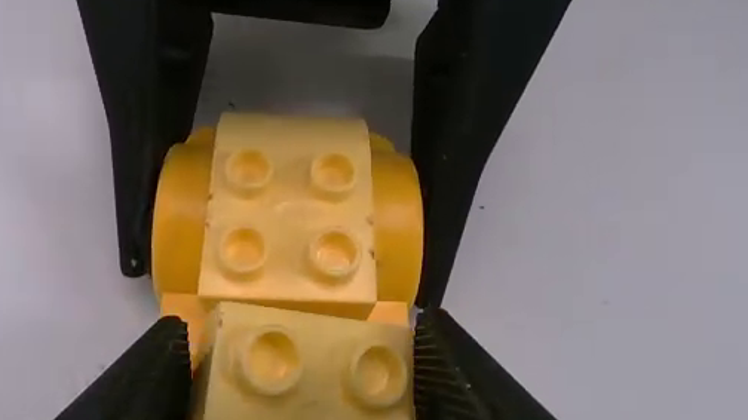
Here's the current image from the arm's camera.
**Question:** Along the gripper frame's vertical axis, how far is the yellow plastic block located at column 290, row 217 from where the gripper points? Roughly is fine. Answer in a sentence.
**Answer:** The TCP, moving up or down in the tool frame to center on the yellow plastic block located at column 290, row 217, needs to go 1 cm up.

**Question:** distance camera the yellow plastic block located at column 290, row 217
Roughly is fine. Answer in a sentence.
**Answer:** The yellow plastic block located at column 290, row 217 has a depth from the camera of 11 cm.

